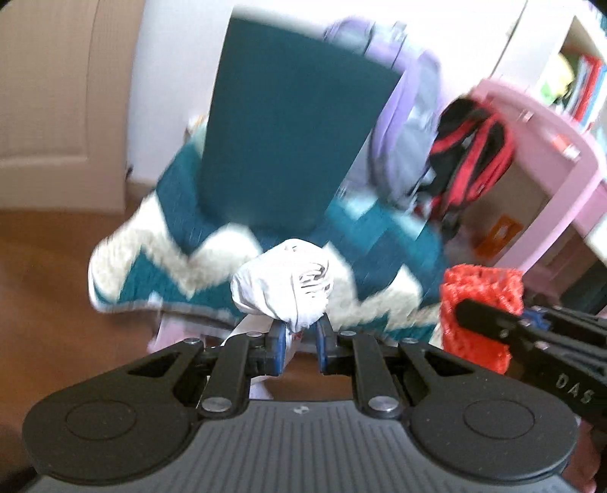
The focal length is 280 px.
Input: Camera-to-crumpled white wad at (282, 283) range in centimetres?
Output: About 13.3 cm from the camera.
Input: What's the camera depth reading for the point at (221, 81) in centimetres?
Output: Estimated at 27.2 cm.
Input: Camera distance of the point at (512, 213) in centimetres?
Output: The point at (512, 213) sits about 80.7 cm away.
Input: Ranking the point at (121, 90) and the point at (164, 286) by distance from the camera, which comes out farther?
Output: The point at (121, 90) is further.
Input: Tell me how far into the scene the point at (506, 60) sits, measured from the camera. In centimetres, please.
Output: 51.2 cm.
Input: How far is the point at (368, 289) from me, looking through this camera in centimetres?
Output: The depth is 45.2 cm.
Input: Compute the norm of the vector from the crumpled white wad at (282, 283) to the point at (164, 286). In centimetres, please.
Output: Around 38.1 cm, point to point.
